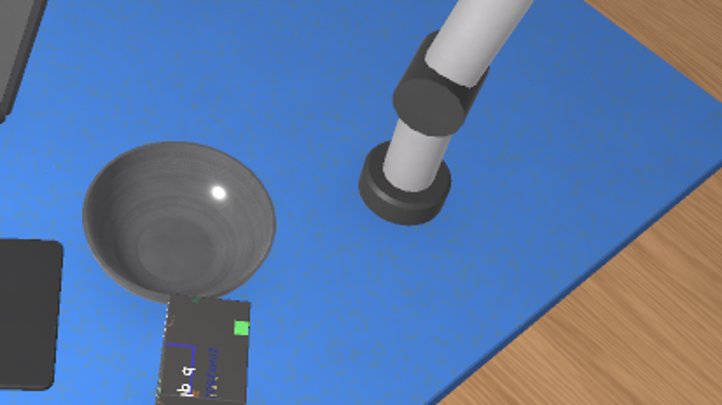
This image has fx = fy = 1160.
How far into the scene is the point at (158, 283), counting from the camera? roughly 105.8 centimeters
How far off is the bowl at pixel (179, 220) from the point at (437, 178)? roughly 26.1 centimeters
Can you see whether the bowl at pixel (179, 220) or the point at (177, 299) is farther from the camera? the bowl at pixel (179, 220)
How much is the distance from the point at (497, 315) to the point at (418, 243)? roughly 10.3 centimeters
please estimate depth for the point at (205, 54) roughly 125.2 centimeters
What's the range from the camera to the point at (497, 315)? roughly 112.2 centimeters
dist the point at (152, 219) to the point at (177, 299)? roughly 24.0 centimeters
